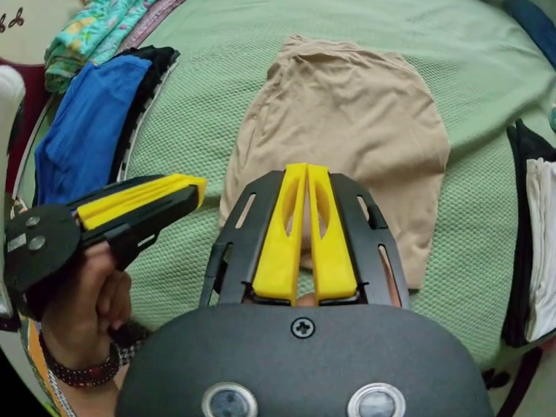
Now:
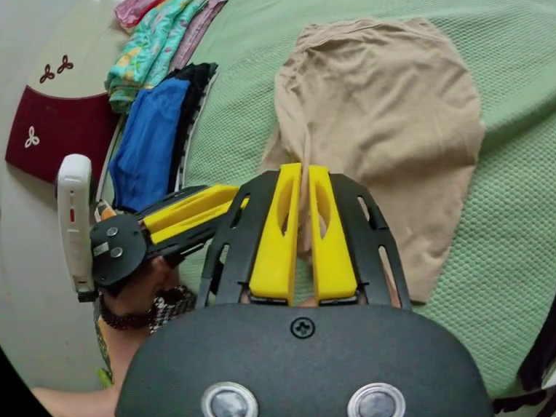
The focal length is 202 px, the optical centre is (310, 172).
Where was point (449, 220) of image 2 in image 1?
[430, 216]
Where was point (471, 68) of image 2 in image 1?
[435, 100]
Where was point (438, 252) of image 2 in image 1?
[424, 243]
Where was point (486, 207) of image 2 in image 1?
[452, 206]
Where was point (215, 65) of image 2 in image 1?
[177, 53]
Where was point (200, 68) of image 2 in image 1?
[162, 51]
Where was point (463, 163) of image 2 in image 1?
[437, 171]
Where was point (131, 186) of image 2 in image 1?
[57, 181]
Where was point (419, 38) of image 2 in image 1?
[397, 69]
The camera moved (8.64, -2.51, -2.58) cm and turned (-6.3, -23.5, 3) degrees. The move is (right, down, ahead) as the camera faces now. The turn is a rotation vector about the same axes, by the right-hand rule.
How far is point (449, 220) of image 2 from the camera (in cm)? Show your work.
In image 1: (430, 216)
Lens distortion: too large to triangulate
Depth by eye ≈ 18.1 cm
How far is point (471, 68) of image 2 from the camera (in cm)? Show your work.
In image 1: (435, 100)
Lens distortion: too large to triangulate
Depth by eye ≈ 20.4 cm
